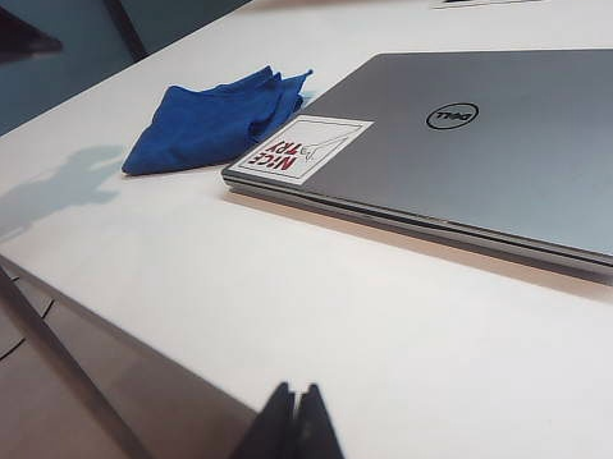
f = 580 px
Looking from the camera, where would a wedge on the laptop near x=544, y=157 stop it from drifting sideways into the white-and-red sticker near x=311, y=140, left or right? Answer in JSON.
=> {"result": "left"}
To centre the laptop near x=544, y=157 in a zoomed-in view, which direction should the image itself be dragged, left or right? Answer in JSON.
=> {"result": "left"}
